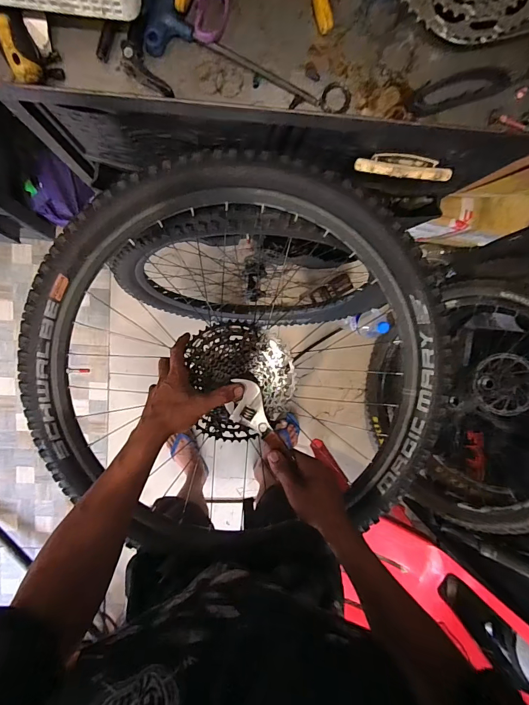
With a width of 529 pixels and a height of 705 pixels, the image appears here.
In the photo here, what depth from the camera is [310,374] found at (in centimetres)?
133.6

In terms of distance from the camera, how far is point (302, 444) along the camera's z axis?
136.6 cm

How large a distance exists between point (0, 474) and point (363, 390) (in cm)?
137.6

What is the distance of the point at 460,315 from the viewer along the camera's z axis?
1121 millimetres

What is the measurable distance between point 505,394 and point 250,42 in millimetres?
1046

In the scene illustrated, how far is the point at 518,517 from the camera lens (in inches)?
35.46

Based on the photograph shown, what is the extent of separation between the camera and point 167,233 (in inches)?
24.70

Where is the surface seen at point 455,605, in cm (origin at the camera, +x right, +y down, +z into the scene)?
(59.1, 80.0, 116.1)

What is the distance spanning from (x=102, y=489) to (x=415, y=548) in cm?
95.4

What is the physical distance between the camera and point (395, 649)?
384 mm

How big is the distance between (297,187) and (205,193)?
0.14m

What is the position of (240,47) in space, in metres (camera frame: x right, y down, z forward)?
(-0.029, -0.331, 0.402)

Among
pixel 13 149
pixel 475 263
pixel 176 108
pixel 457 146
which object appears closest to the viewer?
pixel 176 108

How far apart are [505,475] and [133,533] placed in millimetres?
1164

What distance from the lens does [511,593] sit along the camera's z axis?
1.21 meters

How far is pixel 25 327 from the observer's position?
0.53 m

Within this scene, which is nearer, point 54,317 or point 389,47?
point 389,47

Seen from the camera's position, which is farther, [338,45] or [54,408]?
[54,408]

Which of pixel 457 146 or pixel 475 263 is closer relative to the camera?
pixel 457 146

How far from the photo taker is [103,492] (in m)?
0.39

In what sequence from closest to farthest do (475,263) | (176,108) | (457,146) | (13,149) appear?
(176,108) → (457,146) → (13,149) → (475,263)

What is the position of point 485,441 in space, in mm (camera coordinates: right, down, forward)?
(734, 304, 1279)

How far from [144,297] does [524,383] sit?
1043 millimetres
